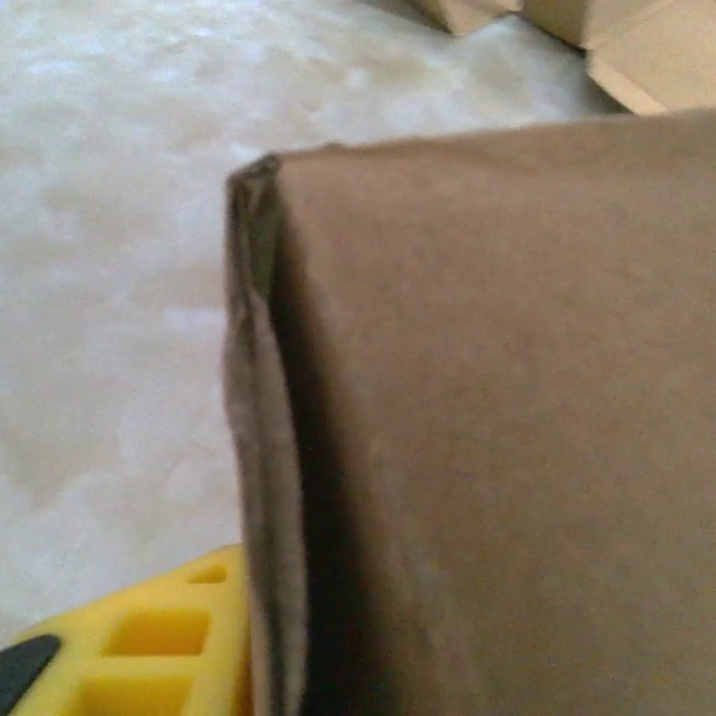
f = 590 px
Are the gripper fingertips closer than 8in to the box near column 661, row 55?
no
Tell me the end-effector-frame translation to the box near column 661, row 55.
8.4in to the right, 3.3in up, 12.4in forward
